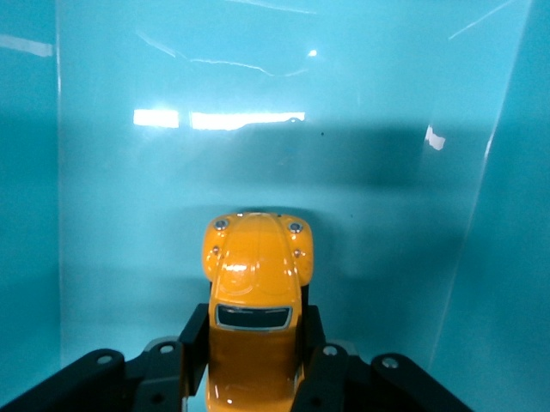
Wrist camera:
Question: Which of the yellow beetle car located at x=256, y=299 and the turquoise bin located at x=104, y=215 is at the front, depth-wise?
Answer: The yellow beetle car

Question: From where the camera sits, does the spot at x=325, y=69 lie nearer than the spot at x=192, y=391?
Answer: Nope

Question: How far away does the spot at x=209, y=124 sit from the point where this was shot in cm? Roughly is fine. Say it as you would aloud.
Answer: Seventeen centimetres

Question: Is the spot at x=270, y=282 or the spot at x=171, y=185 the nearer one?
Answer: The spot at x=270, y=282

